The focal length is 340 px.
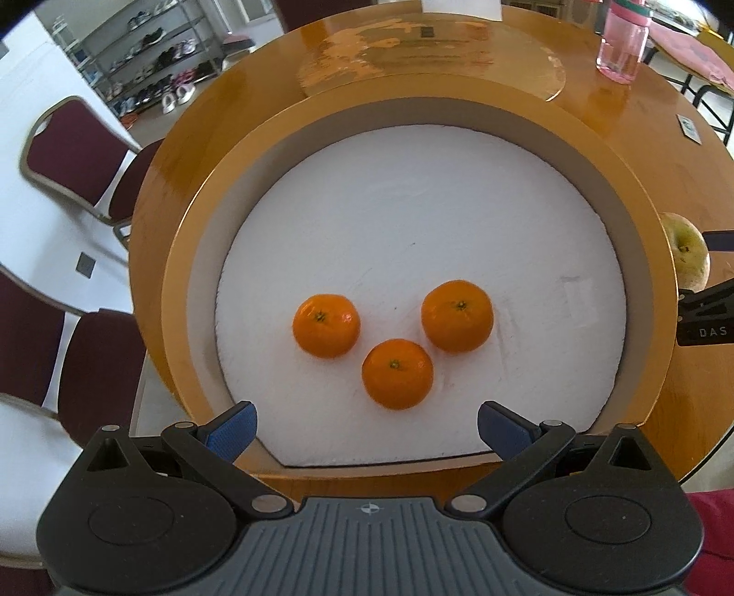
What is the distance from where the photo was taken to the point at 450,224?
0.266 metres

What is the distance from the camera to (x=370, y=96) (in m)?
0.276

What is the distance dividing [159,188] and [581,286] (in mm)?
513

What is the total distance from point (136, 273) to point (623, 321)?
1.630ft

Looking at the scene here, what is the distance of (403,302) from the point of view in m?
0.251

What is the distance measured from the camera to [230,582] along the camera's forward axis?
0.123 feet

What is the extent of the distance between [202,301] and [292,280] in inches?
3.10

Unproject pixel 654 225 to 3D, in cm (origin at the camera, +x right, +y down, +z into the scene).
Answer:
(20.0, -7.0, 17.3)

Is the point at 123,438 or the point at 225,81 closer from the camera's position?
the point at 123,438

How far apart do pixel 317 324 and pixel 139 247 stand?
0.309m

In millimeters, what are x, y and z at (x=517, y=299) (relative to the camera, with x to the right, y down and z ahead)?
(108, -18, 237)

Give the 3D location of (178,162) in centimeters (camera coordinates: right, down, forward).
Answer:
(-28.2, -23.5, 39.9)

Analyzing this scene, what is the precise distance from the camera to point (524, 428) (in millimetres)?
101

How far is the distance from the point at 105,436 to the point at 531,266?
27.5 centimetres

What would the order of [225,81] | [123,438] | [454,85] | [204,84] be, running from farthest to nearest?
1. [204,84]
2. [225,81]
3. [454,85]
4. [123,438]

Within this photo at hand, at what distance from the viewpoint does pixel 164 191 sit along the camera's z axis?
1.246 ft

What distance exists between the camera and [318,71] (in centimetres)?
34.9

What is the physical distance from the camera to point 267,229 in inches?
11.59

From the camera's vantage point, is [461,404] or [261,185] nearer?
[461,404]

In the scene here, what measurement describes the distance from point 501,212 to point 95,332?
41.25 inches

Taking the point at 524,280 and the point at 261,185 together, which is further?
the point at 261,185

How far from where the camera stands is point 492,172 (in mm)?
276

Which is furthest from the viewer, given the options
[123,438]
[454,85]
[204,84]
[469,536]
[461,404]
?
[204,84]
